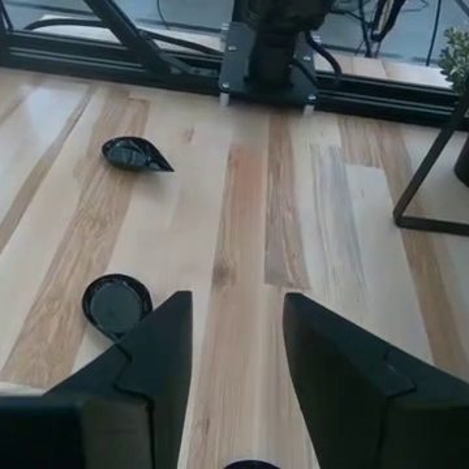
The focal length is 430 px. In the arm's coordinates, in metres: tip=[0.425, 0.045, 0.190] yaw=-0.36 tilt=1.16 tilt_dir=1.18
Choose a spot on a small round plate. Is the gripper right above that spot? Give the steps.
Small round plate: at (117, 302)
Going straight down, the gripper lands: below the picture
Gap right in the picture ≈ -0.057 m
Gap up in the picture ≈ 0.129 m
Picture right, in the arm's axes = (cos(yaw), sin(yaw)) = (cos(-0.36), sin(-0.36)) = (0.936, -0.352)
Picture up, in the arm's axes = (-sin(yaw), cos(yaw)) = (0.352, 0.936)
Move = gap right × picture right + gap up × picture up = -0.057 × (0.936, -0.352) + 0.129 × (0.352, 0.936) = (-0.008, 0.141) m
Target = tip + move = (0.425, 0.045) + (-0.008, 0.141) = (0.417, 0.186) m
Length of the move = √((-0.008)² + 0.141²) = 0.141 m
Lined up (within 0.02 m)? 0.141 ≥ 0.02, so no
